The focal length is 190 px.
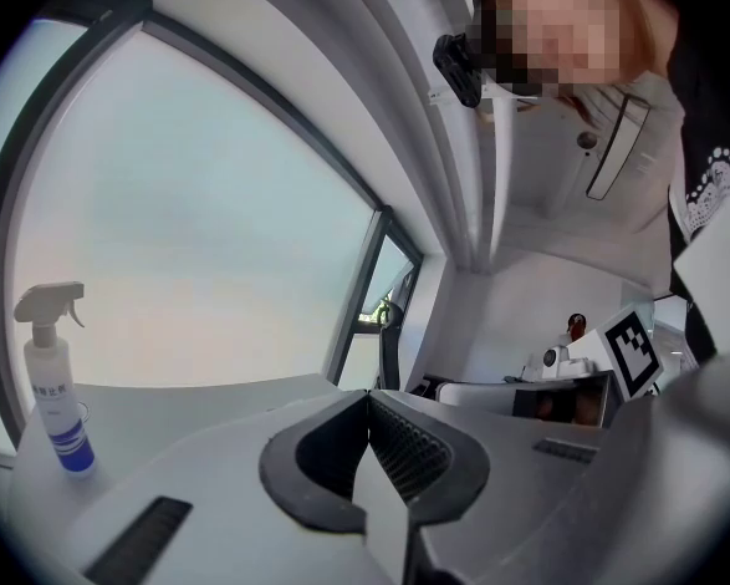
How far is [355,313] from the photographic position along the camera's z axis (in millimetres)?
1206

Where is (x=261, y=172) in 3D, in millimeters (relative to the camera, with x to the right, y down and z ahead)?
(-424, -496, 647)

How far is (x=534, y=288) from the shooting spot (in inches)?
75.26

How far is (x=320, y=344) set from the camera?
117.5 cm

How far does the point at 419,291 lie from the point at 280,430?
1.918m

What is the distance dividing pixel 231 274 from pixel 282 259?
0.242 metres

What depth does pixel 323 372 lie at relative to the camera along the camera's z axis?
1239mm

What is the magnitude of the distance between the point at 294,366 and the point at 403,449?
111.9 cm

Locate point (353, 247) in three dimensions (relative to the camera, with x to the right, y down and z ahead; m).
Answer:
(-0.074, -0.298, 1.211)

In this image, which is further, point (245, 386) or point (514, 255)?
point (514, 255)

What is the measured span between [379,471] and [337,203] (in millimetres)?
1148

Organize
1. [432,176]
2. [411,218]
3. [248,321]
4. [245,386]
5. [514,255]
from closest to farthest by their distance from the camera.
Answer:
[245,386] < [248,321] < [432,176] < [411,218] < [514,255]

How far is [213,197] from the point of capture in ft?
1.750

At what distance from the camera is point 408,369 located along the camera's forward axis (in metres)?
1.790

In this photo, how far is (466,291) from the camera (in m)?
2.373

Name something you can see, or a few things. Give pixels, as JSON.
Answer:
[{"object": "spray bottle", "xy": [51, 386]}]

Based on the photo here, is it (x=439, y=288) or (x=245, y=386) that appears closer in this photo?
(x=245, y=386)

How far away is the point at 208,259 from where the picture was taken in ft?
1.898
